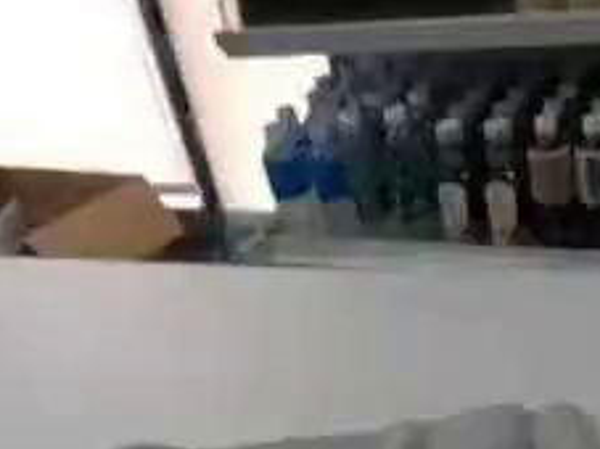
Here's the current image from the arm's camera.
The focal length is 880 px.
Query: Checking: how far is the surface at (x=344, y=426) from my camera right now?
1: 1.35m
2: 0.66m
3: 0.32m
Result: 3
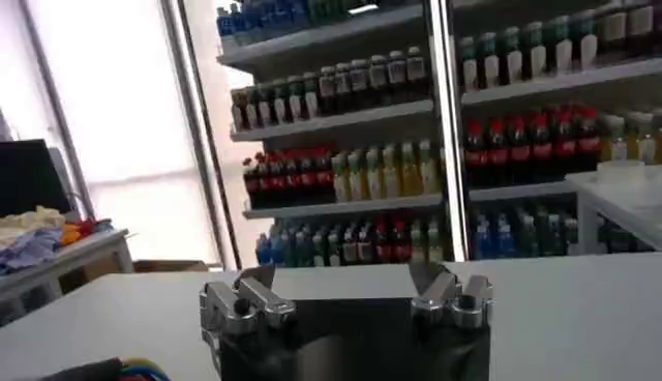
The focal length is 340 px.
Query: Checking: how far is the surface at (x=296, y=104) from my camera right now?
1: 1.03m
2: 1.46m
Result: 2
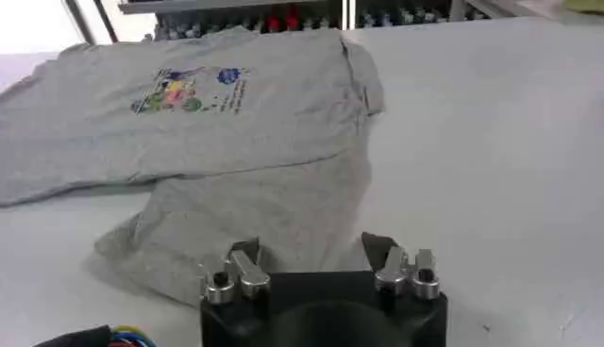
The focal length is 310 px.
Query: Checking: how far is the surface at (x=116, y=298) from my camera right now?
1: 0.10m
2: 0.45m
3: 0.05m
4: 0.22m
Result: 4
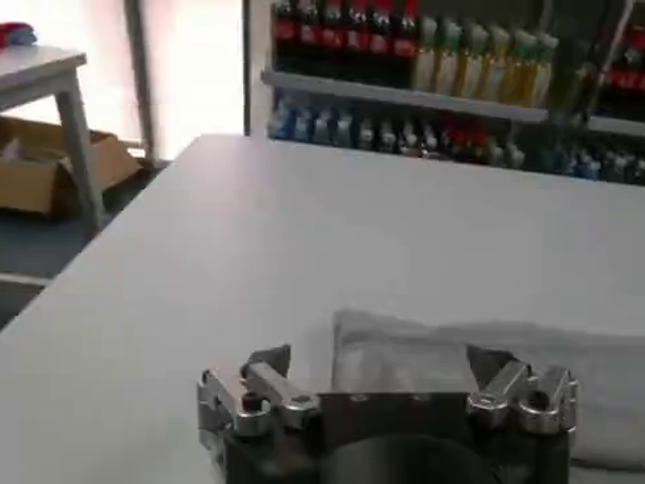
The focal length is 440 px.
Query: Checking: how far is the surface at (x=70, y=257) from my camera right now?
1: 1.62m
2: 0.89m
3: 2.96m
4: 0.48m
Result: 1
